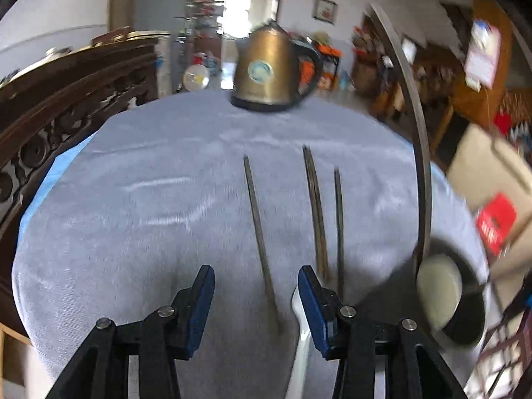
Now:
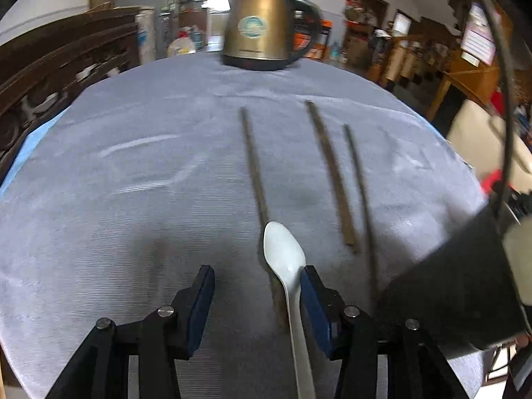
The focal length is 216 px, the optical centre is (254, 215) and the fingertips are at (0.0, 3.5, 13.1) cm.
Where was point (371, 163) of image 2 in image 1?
[354, 205]
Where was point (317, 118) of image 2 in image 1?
[311, 164]
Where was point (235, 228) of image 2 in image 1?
[235, 260]
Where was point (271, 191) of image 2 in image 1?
[265, 231]
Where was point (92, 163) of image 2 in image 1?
[117, 194]
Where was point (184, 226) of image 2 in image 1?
[195, 256]
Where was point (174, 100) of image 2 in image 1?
[187, 142]
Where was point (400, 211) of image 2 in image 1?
[374, 247]
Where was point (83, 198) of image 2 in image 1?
[112, 224]
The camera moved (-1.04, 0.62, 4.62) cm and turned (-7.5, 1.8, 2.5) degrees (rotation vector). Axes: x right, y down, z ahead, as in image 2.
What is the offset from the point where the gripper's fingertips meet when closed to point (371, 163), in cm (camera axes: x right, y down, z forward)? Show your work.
Same point in image 1: (354, 205)
Lens distortion: too large to triangulate
Estimated depth ≈ 20.9 cm
Right of the camera ≈ 13.0 cm
Down from the camera ≈ -5.8 cm
Offset = (right, down, depth) − fingertips = (13.0, -5.8, 20.9) − (0.0, 3.5, 13.1) = (13.0, -9.3, 7.8) cm
Would closing now pinch that exact spot? no
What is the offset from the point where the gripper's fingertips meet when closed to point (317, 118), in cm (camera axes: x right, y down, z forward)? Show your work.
Same point in image 1: (311, 164)
Lens distortion: too large to triangulate
Estimated depth ≈ 25.1 cm
Right of the camera ≈ 8.1 cm
Down from the camera ≈ -12.7 cm
Offset = (right, down, depth) − fingertips = (8.1, -12.7, 25.1) − (0.0, 3.5, 13.1) = (8.1, -16.2, 12.0) cm
Would closing now pinch that exact spot? no
